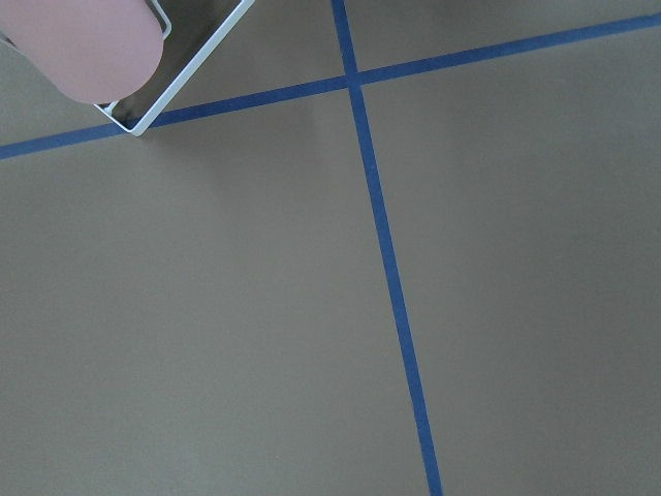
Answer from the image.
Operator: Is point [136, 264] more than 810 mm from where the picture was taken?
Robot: no
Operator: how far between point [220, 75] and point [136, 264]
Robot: It comes to 159 mm.
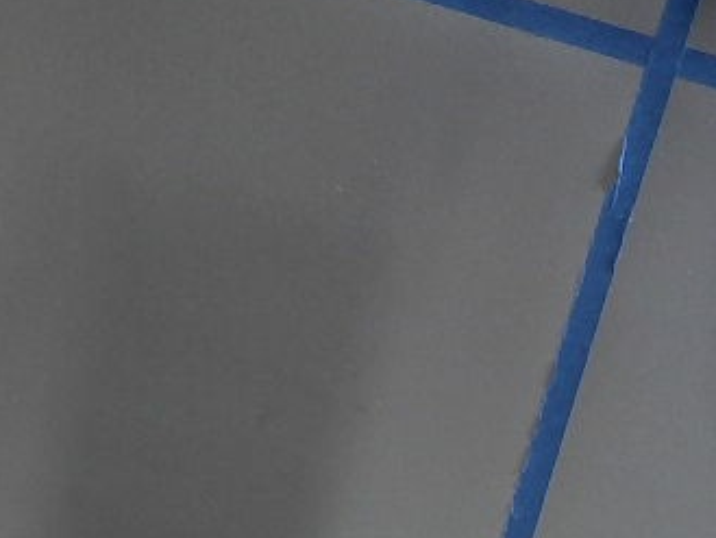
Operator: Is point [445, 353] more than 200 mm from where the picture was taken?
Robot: yes
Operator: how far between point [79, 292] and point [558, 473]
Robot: It comes to 170 mm.
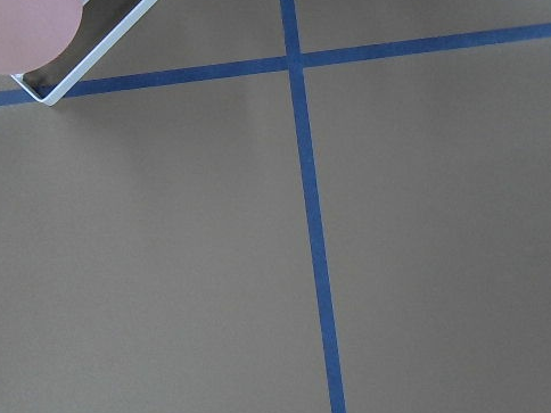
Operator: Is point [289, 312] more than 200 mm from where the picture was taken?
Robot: yes
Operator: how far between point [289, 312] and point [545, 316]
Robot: It comes to 177 mm.
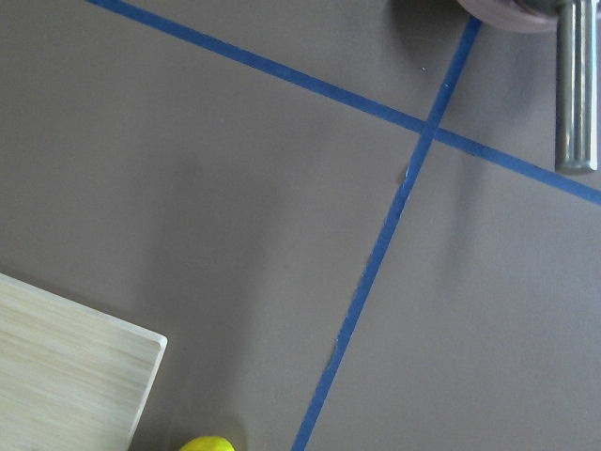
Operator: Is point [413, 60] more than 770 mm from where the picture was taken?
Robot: no
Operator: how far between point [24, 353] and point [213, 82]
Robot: It comes to 254 mm.
